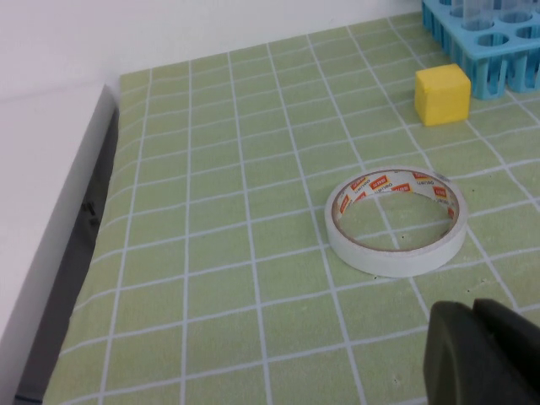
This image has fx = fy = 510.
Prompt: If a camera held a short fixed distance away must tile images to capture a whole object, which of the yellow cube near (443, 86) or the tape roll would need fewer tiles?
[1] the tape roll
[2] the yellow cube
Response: [2] the yellow cube

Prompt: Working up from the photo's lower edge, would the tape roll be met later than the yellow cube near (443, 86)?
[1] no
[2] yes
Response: [1] no

